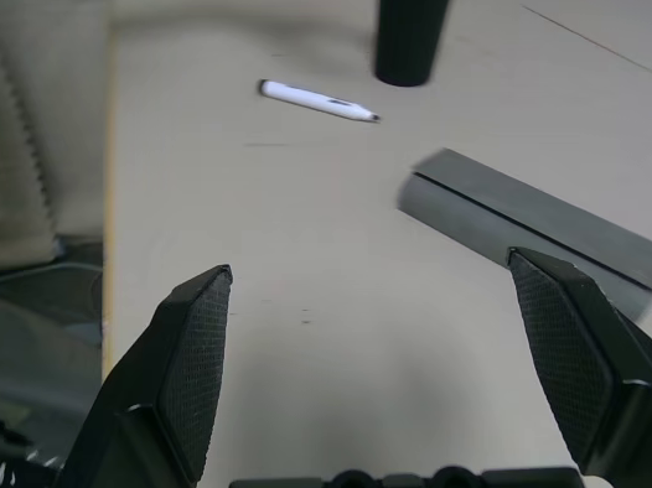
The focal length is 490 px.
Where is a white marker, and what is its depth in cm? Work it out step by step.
Position in the image: (281, 92)
Endpoints: (259, 86), (379, 118)
Size in pixels = √((379 - 259)² + (118 - 86)²) = 124 px
True size ≈ 11.3 cm
Distance from the camera = focal length × true size / size in pixels = 490 × 11.3 / 124 = 44.7 cm
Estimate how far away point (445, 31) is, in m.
0.606
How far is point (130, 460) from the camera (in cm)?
7.8
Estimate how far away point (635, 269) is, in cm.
25.8
